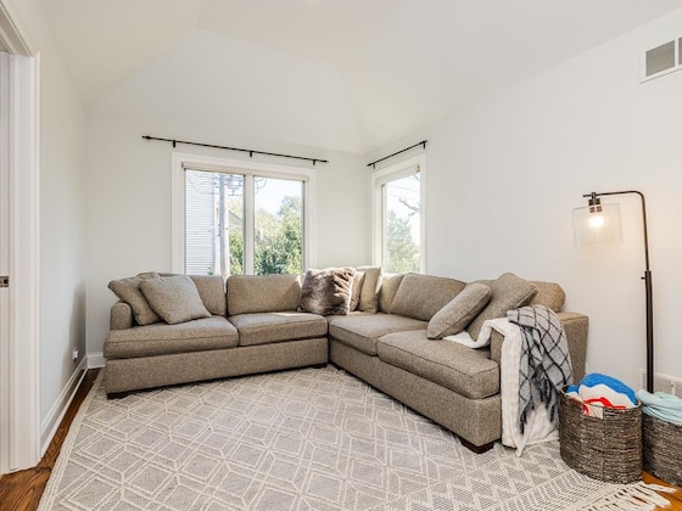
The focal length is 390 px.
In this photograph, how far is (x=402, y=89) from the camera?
150 inches

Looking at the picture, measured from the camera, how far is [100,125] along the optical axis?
12.6ft

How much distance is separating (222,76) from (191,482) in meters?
3.59

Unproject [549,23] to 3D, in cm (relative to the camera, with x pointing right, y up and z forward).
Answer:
(138, 153, 251)

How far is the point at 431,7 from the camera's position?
2.88 metres

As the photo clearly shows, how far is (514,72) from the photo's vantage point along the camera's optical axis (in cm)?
298

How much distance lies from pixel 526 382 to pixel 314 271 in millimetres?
2488

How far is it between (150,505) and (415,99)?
371 cm

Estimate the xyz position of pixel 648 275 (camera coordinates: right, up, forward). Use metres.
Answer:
(1.75, -0.11, 2.14)

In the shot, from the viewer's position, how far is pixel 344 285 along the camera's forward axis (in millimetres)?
3985

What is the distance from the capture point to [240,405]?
276 centimetres

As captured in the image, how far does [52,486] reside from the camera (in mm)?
1842

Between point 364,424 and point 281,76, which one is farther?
point 281,76

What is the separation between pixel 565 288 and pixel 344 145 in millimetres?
3165

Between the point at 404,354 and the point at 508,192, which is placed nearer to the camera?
the point at 404,354

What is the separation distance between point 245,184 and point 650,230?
379 centimetres

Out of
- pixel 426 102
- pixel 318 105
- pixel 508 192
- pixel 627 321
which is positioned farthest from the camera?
pixel 318 105

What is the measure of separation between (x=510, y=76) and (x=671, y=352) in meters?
2.24

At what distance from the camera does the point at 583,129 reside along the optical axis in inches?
102

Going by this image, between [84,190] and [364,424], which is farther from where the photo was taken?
[84,190]

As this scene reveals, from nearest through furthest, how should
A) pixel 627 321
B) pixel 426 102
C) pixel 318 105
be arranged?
pixel 627 321, pixel 426 102, pixel 318 105

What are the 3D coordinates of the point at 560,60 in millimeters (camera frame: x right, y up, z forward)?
(1566, 1391, 2696)

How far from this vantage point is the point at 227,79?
13.1 ft
